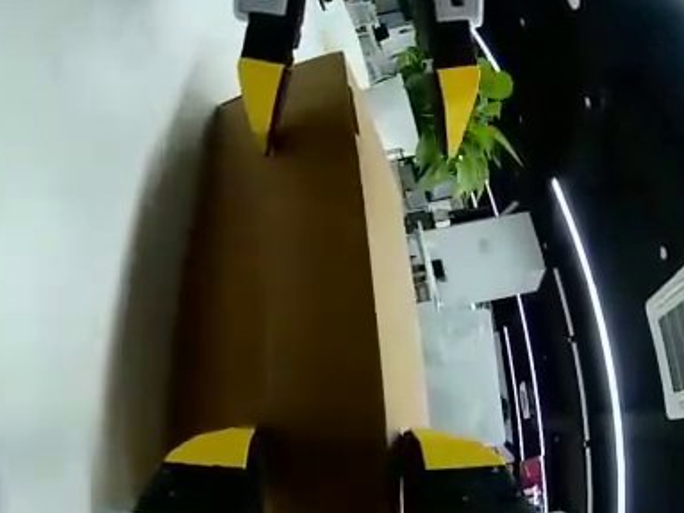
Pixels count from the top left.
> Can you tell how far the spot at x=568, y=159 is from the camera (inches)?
About 141 inches.
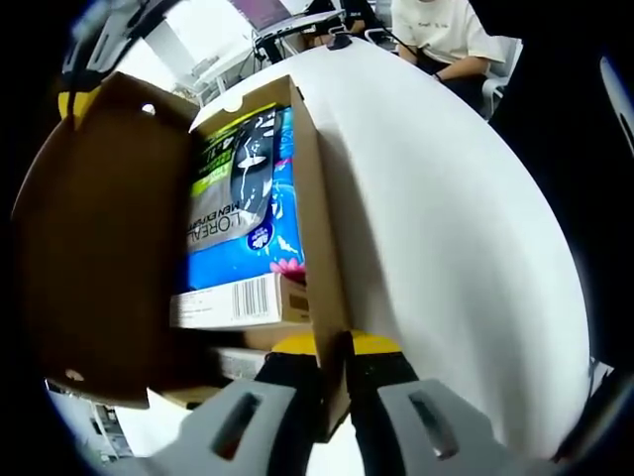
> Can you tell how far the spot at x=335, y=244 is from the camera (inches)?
About 7 inches.
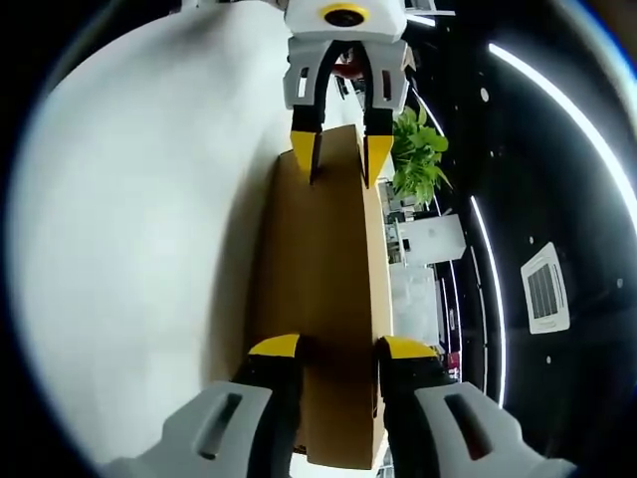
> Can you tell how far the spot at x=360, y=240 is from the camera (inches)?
About 5 inches.
